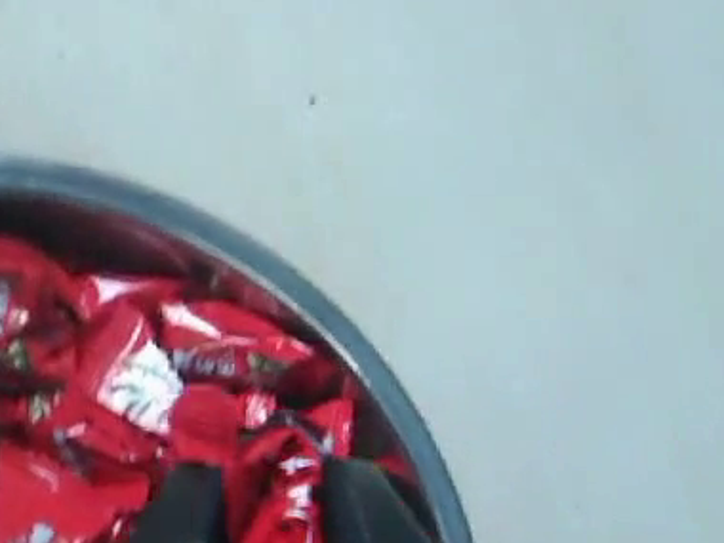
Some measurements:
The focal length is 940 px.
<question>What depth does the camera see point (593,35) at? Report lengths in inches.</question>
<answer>11.1</answer>
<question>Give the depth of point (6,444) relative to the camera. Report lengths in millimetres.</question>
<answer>200</answer>
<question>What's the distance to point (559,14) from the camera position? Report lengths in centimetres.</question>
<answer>27.7</answer>
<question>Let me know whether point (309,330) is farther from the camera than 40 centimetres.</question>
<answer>no</answer>
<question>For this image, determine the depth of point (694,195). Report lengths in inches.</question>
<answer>11.6</answer>
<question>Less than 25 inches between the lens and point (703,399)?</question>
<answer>yes</answer>
